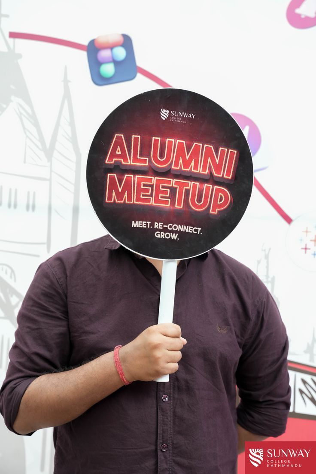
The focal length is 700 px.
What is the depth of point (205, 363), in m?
1.251
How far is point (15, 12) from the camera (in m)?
1.732
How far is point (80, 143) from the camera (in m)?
1.732
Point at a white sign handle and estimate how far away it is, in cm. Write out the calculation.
Position in the image: (167, 299)
Opposite edges: (161, 381), (169, 260)
Size in pixels = sqrt((169 - 161)^2 + (381 - 260)^2) = 121 px
True size: about 19.4 cm
Distance from the camera = focal length * true size / size in pixels = 700 * 19.4 / 121 = 112.2 cm
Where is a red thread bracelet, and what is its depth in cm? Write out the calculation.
Position in the image: (119, 365)
Opposite edges: (115, 347), (125, 384)
Size in pixels = sqrt((125 - 115)^2 + (384 - 347)^2) = 38 px
True size: about 6.3 cm
Distance from the camera = focal length * true size / size in pixels = 700 * 6.3 / 38 = 116.1 cm
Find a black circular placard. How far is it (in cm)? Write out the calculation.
Position in the image: (169, 174)
Opposite edges: (166, 89), (173, 259)
Size in pixels = sqrt((173 - 166)^2 + (259 - 89)^2) = 170 px
True size: about 28.3 cm
Distance from the camera = focal length * true size / size in pixels = 700 * 28.3 / 170 = 116.5 cm
